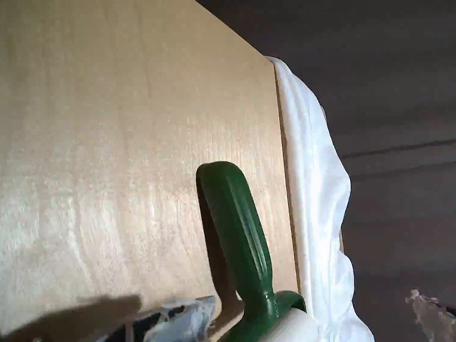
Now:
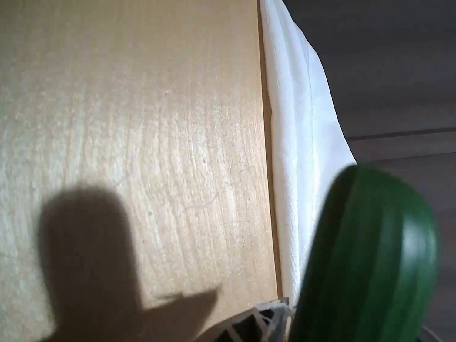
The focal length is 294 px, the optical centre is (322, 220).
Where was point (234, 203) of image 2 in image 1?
[269, 198]
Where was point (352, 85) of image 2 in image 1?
[349, 110]
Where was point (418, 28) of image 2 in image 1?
[404, 56]
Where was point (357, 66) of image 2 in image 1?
[352, 94]
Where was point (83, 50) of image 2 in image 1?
[210, 125]
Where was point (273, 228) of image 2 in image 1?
[290, 216]
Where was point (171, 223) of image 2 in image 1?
hidden
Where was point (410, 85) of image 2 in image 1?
[400, 108]
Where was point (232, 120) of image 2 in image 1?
[266, 152]
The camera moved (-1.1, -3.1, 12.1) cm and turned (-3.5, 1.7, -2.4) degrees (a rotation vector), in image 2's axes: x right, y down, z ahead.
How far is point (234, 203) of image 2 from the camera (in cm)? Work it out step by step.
Match in image 1: (269, 198)
Lens distortion: small
Corrected for the turn = (269, 198) rotated by (3.5, -1.7, 2.4) degrees = (261, 177)
Parallax in x = 261 - 234 = 27 px
Pixels from centre = 261 - 322 = -61 px
Depth = (focal length * move right - pixels from centre * move ahead) / parallax = (294 * (-1.1) - (-61) * 12.1) / 27 = (-323.4 - (-738.1)) / 27 = 414.7 / 27 = 15.4 cm
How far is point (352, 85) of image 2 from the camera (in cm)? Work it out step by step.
Match in image 1: (349, 110)
Lens distortion: small
Corrected for the turn = (349, 110) rotated by (3.5, -1.7, 2.4) degrees = (346, 90)
Parallax in x = 346 - 352 = -6 px, too small to triangulate
Estimated depth: about 93.2 cm
